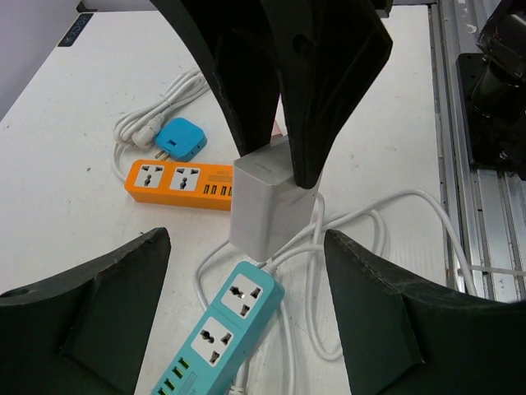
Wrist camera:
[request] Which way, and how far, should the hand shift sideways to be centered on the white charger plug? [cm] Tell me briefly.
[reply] 1.3 cm right.
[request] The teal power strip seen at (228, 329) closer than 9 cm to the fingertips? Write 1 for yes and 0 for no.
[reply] 0
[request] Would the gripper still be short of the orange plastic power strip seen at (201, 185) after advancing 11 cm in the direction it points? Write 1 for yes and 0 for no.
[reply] 1
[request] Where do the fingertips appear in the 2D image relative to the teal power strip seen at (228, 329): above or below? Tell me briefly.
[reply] In the 2D image, the fingertips are above the teal power strip seen at (228, 329).
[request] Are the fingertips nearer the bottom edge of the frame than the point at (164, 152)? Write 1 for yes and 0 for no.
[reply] 1.
